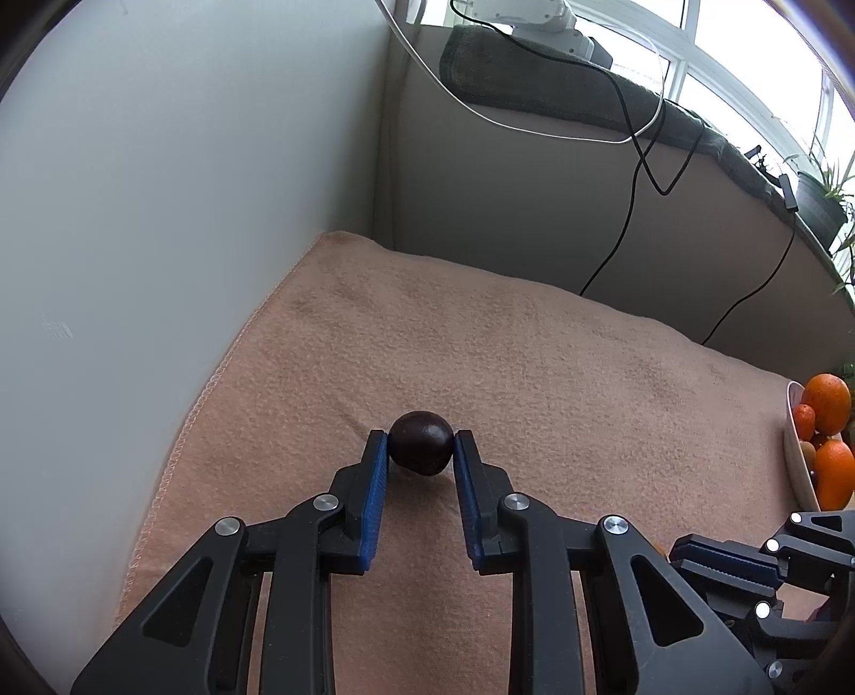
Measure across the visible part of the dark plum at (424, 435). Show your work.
Real span ≈ 2.3 cm
Opposite edges: (409, 470), (434, 413)
Span in the image = sqrt((434 - 409)^2 + (470 - 413)^2) = 62 px
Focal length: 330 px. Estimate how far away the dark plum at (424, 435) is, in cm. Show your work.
Depth = focal length * real span / span in the image = 330 * 2.3 / 62 = 12.2 cm
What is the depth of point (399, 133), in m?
0.283
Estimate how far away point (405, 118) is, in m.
0.269
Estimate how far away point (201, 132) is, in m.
0.077
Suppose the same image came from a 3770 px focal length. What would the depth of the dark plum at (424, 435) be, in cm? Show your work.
Depth = focal length * real span / span in the image = 3770 * 2.3 / 62 = 139.9 cm
